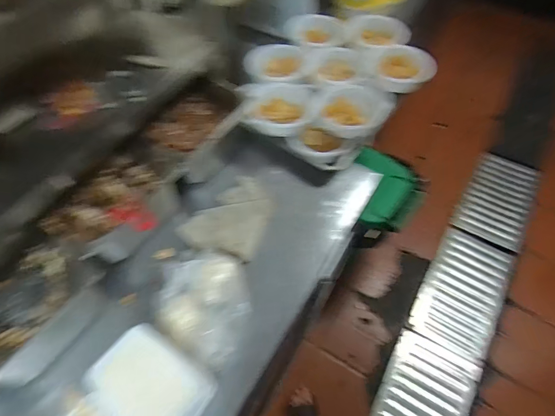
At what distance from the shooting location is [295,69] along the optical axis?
41.32 inches

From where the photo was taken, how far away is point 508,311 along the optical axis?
156.3cm

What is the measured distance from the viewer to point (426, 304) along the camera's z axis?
164.6 centimetres

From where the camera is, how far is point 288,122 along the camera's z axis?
0.928m

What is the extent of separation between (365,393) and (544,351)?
72.6 cm

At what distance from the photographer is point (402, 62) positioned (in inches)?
41.98

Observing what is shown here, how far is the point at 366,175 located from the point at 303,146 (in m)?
0.181

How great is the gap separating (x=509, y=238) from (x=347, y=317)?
0.787 metres

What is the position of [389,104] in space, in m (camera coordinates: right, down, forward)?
(0.307, -0.284, 0.988)

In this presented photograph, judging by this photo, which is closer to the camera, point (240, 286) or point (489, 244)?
point (240, 286)

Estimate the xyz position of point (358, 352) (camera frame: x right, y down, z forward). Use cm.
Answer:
(33.3, 59.5, 148.0)

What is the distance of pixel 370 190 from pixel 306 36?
59.6 cm

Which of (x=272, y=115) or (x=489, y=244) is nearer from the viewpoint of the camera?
(x=272, y=115)

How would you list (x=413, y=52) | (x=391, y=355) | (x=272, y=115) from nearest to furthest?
(x=272, y=115), (x=413, y=52), (x=391, y=355)

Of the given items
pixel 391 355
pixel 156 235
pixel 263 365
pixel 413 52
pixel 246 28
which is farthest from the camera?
pixel 391 355

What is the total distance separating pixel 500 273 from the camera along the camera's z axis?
5.260 feet

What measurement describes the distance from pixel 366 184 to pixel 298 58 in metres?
0.442

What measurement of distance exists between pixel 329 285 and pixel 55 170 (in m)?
0.638

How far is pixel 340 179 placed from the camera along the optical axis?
0.954 metres

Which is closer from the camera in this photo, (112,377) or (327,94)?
(112,377)

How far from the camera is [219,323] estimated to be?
0.689 meters

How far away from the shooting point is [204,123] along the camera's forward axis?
37.65 inches

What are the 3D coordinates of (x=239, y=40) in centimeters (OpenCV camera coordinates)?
(-12.7, -55.4, 119.2)
